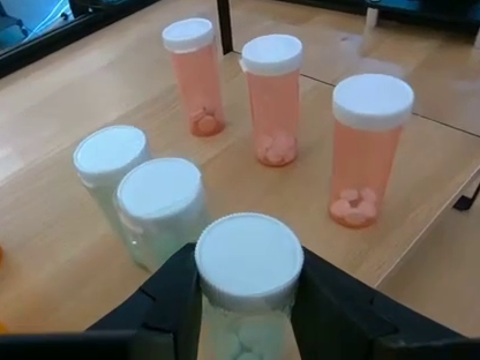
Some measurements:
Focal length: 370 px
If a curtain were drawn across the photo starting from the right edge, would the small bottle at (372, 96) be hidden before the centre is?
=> yes
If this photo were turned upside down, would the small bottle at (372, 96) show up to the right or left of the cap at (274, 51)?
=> left
